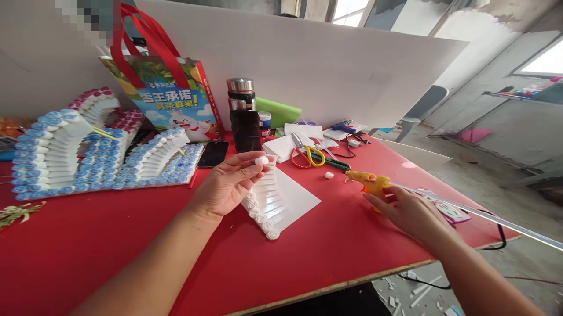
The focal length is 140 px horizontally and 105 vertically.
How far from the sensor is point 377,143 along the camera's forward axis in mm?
553

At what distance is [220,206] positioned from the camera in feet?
0.628

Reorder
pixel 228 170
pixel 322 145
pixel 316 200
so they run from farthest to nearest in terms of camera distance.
pixel 322 145, pixel 316 200, pixel 228 170

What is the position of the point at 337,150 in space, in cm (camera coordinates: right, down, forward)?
(20.7, -3.8, 49.3)

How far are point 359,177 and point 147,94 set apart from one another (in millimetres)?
555

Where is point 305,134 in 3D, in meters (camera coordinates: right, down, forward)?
(0.095, -0.117, 0.506)

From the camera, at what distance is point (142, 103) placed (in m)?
0.333

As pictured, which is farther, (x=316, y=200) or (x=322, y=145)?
(x=322, y=145)

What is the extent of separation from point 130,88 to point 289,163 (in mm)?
441

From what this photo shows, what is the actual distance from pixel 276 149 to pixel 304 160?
101 mm

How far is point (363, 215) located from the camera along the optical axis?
29.4 centimetres

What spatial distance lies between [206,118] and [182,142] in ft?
0.370

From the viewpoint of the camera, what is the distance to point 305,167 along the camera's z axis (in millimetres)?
403

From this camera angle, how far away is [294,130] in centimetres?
52.0

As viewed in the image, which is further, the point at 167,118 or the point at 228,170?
the point at 167,118

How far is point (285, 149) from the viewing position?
1.433ft

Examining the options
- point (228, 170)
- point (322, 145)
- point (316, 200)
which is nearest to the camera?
point (228, 170)

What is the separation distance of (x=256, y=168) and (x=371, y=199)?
0.247 m

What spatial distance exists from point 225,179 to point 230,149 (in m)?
0.289

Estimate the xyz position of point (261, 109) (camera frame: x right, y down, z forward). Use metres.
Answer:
(-0.070, -0.239, 0.498)

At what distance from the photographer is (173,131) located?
362 millimetres

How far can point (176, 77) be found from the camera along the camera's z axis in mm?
296
